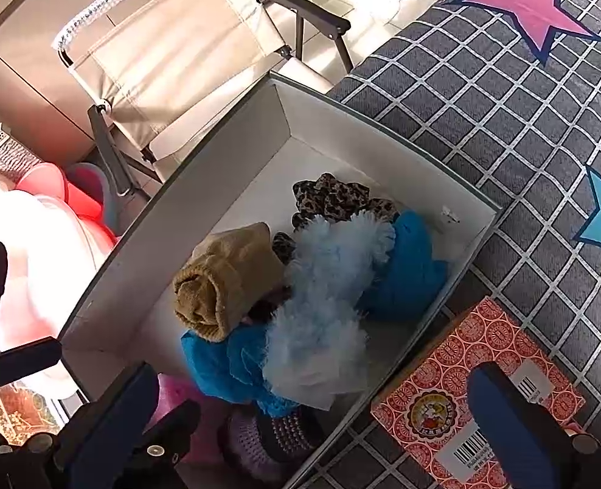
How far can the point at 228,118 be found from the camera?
0.274 m

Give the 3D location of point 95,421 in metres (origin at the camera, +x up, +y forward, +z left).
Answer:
(-0.043, 0.075, 0.051)

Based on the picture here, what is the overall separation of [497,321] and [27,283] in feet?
2.957

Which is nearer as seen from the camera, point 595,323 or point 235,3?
point 595,323

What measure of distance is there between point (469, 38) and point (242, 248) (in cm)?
37.1

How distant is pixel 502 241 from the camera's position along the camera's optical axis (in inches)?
11.92

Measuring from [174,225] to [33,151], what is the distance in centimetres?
98.8

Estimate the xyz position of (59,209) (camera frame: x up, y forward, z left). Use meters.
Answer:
(0.064, 0.554, 0.418)

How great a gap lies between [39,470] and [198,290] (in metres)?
0.165

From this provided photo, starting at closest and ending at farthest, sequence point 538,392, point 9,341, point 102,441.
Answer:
point 102,441 < point 538,392 < point 9,341

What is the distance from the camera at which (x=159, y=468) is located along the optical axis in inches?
4.57

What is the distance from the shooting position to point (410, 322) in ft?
0.920

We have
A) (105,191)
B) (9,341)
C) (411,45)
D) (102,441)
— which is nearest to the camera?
(102,441)

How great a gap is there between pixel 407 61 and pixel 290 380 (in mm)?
350

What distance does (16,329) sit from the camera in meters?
0.644

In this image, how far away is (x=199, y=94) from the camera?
0.759 metres

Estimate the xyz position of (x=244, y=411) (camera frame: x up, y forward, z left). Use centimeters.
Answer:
(-13.1, 27.3, 4.5)

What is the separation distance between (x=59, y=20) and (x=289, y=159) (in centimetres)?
88.9

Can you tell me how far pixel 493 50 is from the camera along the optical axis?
14.27 inches

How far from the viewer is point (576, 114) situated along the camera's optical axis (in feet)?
1.062

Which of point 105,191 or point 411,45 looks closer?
point 411,45

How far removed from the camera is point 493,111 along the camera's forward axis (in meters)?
0.344
